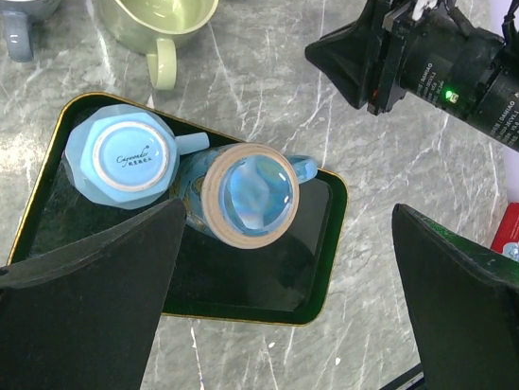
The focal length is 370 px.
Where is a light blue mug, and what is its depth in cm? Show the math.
Location: (238, 190)
Edge pixels: (217, 238), (259, 145)
Apparent size = √((259 − 217)² + (238 − 145)²) = 102 px
Actual size ≈ 7.8 cm
Distance = focal length × actual size ÷ apparent size = 370 × 7.8 ÷ 102 = 28.3 cm
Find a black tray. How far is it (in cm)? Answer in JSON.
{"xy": [276, 283], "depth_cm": 43.1}
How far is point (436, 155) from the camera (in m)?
0.584
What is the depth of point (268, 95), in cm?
42.8
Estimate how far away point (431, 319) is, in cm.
10.2
